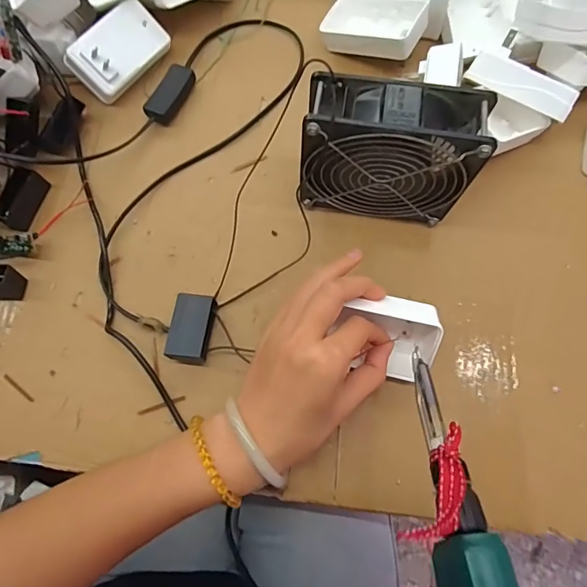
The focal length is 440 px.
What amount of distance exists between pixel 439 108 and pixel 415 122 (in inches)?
1.31

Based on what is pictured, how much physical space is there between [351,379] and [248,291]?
10.8 cm

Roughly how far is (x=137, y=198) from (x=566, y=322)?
0.37 metres

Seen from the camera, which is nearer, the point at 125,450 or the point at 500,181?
the point at 125,450

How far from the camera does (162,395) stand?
33.4 cm

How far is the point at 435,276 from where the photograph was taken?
1.187 feet

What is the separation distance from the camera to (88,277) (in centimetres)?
35.7

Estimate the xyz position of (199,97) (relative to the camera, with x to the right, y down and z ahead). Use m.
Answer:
(-0.091, -0.190, 0.402)

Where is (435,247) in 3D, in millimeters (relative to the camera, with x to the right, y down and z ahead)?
(118, -40, 369)

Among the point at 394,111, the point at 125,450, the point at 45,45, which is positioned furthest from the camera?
the point at 45,45

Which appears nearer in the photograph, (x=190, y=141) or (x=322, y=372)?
(x=322, y=372)

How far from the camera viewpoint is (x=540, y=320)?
1.176 ft

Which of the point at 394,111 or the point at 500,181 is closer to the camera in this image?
the point at 394,111

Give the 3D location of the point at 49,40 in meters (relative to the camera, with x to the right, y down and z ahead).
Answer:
(-0.221, -0.229, 0.367)

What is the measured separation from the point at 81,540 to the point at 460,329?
0.959 ft

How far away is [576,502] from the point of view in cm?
32.6

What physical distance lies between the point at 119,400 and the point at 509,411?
291mm

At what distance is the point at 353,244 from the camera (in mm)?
359

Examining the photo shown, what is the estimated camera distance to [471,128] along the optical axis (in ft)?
0.90

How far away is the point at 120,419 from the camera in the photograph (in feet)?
1.09

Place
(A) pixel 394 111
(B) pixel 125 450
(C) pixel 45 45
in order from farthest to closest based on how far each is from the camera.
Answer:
(C) pixel 45 45, (B) pixel 125 450, (A) pixel 394 111

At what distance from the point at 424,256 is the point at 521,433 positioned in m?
0.15

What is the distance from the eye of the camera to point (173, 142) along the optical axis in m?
0.39
